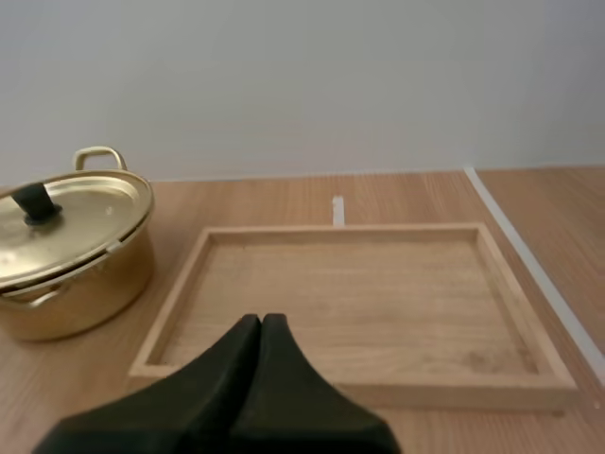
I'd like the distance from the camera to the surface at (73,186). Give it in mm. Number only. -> 349
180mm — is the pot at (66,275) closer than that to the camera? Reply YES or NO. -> NO.
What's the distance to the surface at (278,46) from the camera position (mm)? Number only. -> 387
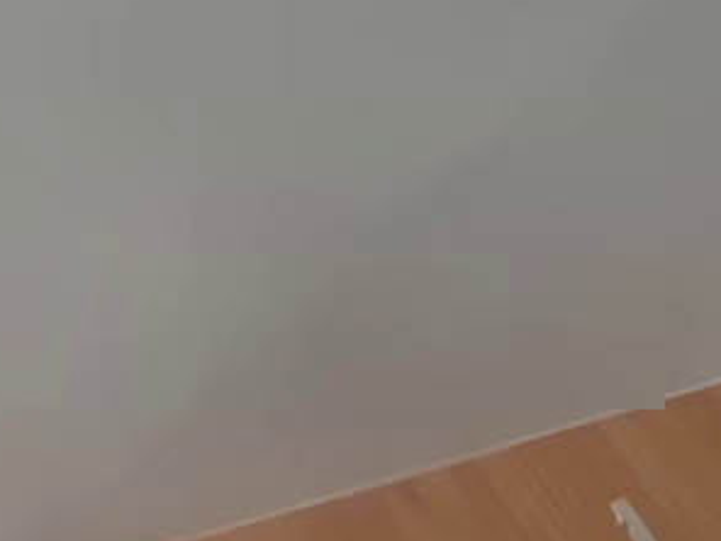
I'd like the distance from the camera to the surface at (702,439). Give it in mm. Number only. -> 615
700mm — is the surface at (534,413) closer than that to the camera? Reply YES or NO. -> YES.
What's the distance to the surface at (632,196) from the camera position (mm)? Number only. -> 485
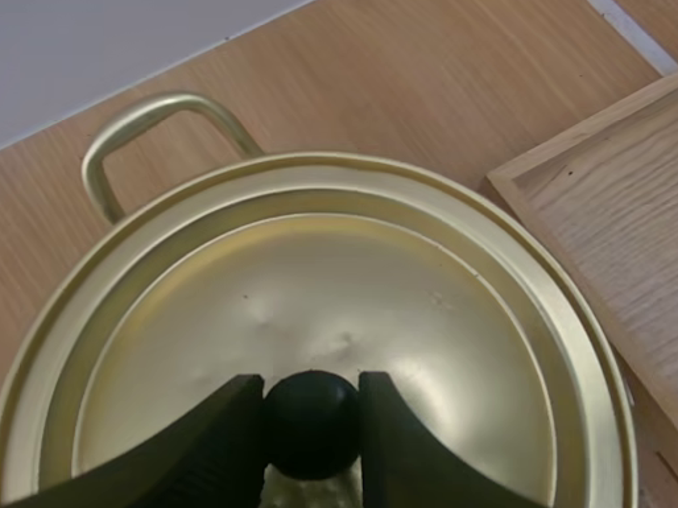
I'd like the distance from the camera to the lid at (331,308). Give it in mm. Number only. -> 154
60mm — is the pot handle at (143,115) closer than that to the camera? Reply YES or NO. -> NO.
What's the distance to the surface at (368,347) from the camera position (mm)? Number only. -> 147
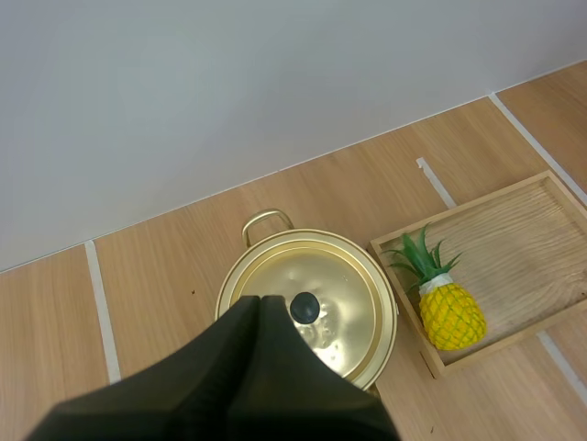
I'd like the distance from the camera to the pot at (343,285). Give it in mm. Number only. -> 352
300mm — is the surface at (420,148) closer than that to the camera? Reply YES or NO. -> NO.
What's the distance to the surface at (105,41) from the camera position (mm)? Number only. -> 249
